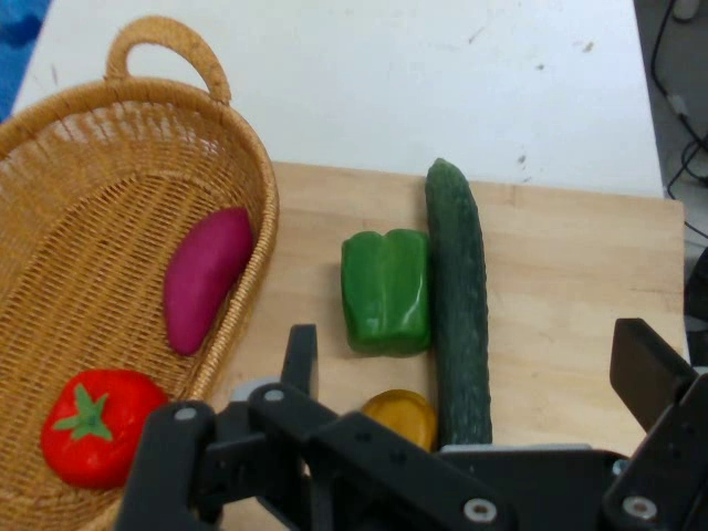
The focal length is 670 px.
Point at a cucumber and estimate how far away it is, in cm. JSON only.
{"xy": [460, 304], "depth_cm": 45.0}
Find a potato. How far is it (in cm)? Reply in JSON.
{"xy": [401, 416], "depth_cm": 42.0}
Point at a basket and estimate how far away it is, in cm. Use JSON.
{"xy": [65, 188], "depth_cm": 57.0}
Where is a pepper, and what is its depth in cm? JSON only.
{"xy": [385, 291], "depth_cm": 44.3}
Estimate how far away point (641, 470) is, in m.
0.103
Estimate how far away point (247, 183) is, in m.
0.533
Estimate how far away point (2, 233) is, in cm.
54.2
